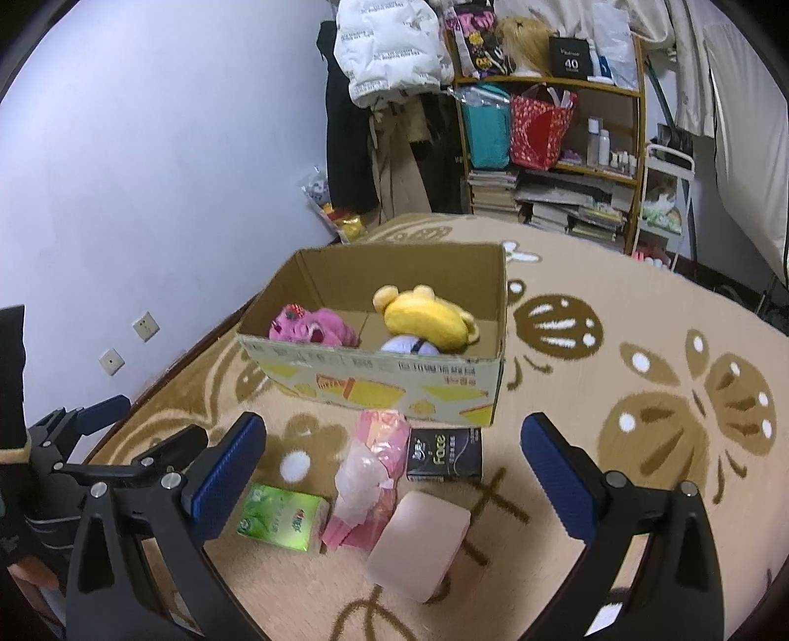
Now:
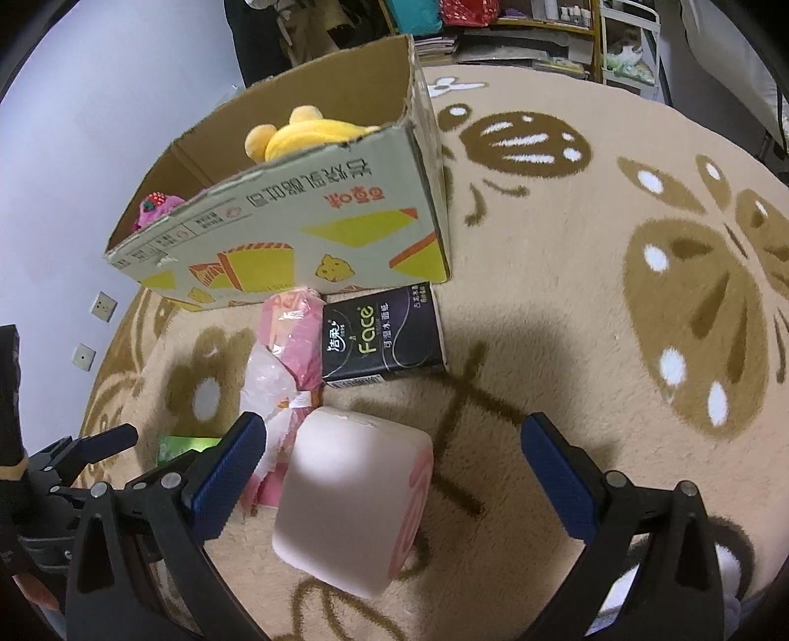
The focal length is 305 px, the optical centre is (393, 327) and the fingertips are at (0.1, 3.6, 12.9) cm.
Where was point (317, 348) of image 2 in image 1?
[404, 453]
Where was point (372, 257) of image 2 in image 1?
[451, 407]
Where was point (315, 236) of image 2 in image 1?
[424, 390]
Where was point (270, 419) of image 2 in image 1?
[365, 492]
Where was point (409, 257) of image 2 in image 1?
[472, 411]
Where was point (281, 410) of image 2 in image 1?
[374, 488]
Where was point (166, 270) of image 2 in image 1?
[294, 368]
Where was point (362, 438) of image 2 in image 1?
[438, 509]
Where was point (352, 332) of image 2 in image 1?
[430, 449]
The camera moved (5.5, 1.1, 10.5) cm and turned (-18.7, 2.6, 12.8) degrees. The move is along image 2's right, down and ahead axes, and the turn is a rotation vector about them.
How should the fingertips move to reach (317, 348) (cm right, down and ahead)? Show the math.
In image 1: (404, 453)
Lens distortion: small
Without the rotation = (404, 453) rotated by (18.7, -2.6, -12.8) degrees = (405, 344)
Disparity in x = 405 - 317 = 88 px
Pixels from centre = 405 - 393 = 12 px
Depth = (focal length * move right - pixels from centre * move ahead) / disparity = (305 * 5.5 - 12 * 10.5) / 88 = (1677.5 - 126) / 88 = 1551.5 / 88 = 17.6 cm
Right of the camera = (x - centre x) * depth / focal length = (317 - 393) * 17.6 / 305 = -4.4 cm
Down from the camera = (y - centre y) * depth / focal length = (348 - 327) * 17.6 / 305 = 1.2 cm
Offset = (right, down, depth) - fingertips = (-4.4, 1.2, 17.6) - (0.1, 3.6, 12.9) = (-4.5, -2.4, 4.7) cm
Between the fingers? no
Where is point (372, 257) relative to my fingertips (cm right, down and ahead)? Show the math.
In image 1: (451, 407)
Lens distortion: too large to triangulate
Depth ~ 15.8 cm
Right of the camera = (x - centre x) * depth / focal length = (372 - 393) * 15.8 / 305 = -1.1 cm
Down from the camera = (y - centre y) * depth / focal length = (257 - 327) * 15.8 / 305 = -3.6 cm
Offset = (right, down, depth) - fingertips = (-1.1, -3.6, 15.8) - (0.1, 3.6, 12.9) = (-1.2, -7.2, 2.9) cm
Between the fingers? no
